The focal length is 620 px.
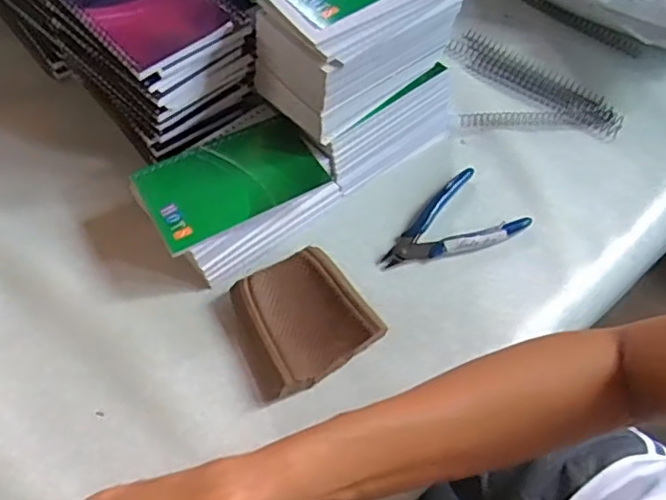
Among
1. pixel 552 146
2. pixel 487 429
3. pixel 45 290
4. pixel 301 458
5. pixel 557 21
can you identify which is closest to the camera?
pixel 301 458

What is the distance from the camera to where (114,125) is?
1.768 ft

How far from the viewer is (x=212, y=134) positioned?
19.58 inches

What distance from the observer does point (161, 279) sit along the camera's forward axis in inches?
18.45

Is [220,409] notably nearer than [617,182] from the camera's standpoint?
Yes

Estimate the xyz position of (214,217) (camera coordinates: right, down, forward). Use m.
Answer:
(-0.086, -0.023, 0.451)

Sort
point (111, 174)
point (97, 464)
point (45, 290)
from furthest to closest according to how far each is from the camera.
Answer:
point (111, 174), point (45, 290), point (97, 464)

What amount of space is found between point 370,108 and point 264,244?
0.135 m

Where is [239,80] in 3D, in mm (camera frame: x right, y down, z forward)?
(-73, -133, 489)

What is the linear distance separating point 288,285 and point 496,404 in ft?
0.577

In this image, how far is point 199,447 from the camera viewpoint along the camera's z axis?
0.407 metres

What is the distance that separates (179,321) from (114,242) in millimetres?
89

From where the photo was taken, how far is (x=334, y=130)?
0.475 m

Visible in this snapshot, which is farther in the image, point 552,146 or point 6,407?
point 552,146

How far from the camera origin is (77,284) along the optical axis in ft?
1.506

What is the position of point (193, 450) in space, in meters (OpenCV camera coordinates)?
(-0.091, 0.130, 0.405)

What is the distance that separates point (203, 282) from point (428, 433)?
0.725 ft

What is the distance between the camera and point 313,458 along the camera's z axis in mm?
285

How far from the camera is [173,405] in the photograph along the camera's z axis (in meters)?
0.419

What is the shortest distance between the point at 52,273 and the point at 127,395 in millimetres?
115

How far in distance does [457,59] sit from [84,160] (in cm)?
36.3

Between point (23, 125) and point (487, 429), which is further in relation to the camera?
point (23, 125)

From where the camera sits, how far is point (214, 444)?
409 mm
